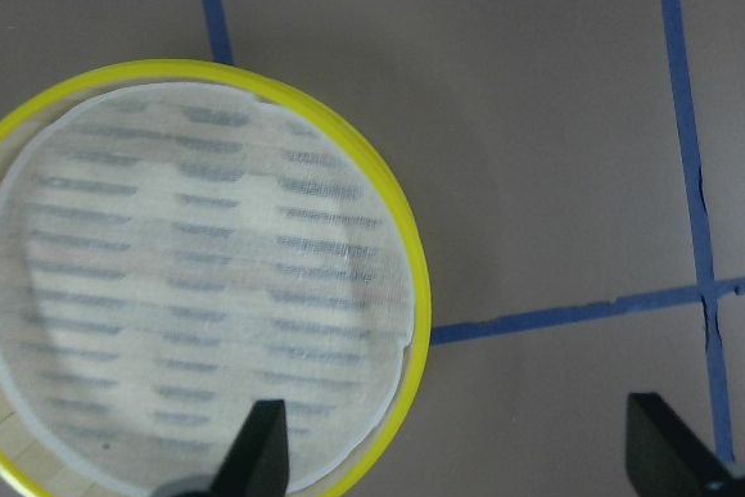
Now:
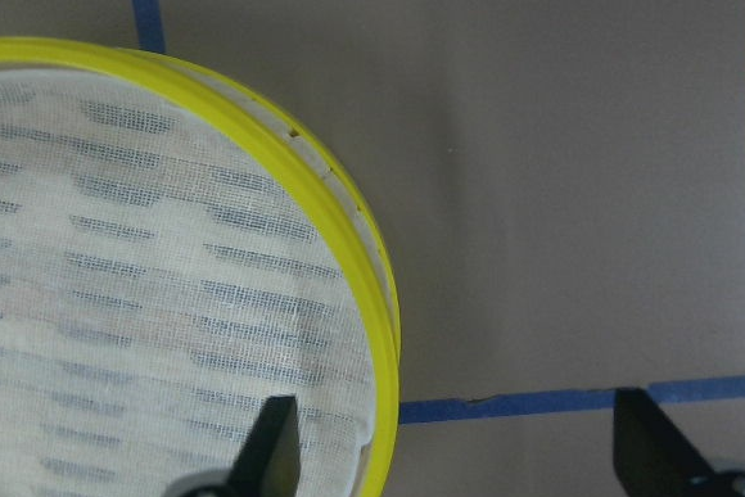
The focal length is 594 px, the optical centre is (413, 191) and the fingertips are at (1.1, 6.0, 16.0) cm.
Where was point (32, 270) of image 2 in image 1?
[148, 237]
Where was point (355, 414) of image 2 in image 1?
[395, 329]
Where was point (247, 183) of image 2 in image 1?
[307, 158]
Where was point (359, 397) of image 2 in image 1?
[397, 315]
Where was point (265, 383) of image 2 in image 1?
[326, 311]
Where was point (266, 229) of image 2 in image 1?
[322, 192]
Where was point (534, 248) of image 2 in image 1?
[520, 199]
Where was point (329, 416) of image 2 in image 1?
[376, 333]
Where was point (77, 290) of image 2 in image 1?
[182, 250]
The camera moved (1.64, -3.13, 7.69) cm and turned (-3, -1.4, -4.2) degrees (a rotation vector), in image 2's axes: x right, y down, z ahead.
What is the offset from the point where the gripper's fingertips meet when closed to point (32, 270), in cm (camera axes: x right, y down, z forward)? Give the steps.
In image 1: (148, 237)
Lens distortion: small
With the camera's turn undone = (148, 237) rotated by (3, 1.4, 4.2) degrees = (164, 187)
Parallax in x = 164 − 32 = 132 px
Pixels from centre = 164 − 413 = -249 px
Depth = (focal length × move right − pixels from centre × move ahead) ÷ parallax = (594 × 1.64 − (-249) × 7.69) ÷ 132 = (974.16 − (-1914.81)) ÷ 132 = 2888.97 ÷ 132 = 21.9 cm
Right of the camera = (x − centre x) × depth ÷ focal length = (32 − 413) × 21.9 ÷ 594 = -14.0 cm
Down from the camera = (y − centre y) × depth ÷ focal length = (270 − 191) × 21.9 ÷ 594 = 2.9 cm
From the fingertips = (right, down, depth) − fingertips = (-14.0, 2.9, 21.9) − (1.1, 6.0, 16.0) = (-15.1, -3.1, 5.9) cm
If I closed now, would that point be between the fingertips? no
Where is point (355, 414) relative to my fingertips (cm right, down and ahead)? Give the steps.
In image 1: (395, 329)
Lens distortion: small
With the camera's turn undone = (395, 329) rotated by (3, 1.4, 4.2) degrees = (401, 295)
Parallax in y = 295 − 414 = -119 px
Pixels from centre = 295 − 191 = 104 px
Depth = (focal length × move down − pixels from centre × move ahead) ÷ parallax = (594 × (-3.13) − 104 × 7.69) ÷ (-119) = (-1859.22 − 799.76) ÷ (-119) = -2658.98 ÷ (-119) = 22.3 cm
Right of the camera = (x − centre x) × depth ÷ focal length = (355 − 413) × 22.3 ÷ 594 = -2.2 cm
Down from the camera = (y − centre y) × depth ÷ focal length = (414 − 191) × 22.3 ÷ 594 = 8.4 cm
From the fingertips = (right, down, depth) − fingertips = (-2.2, 8.4, 22.3) − (1.1, 6.0, 16.0) = (-3.3, 2.4, 6.3) cm
If I closed now, would that point be between the fingertips? no
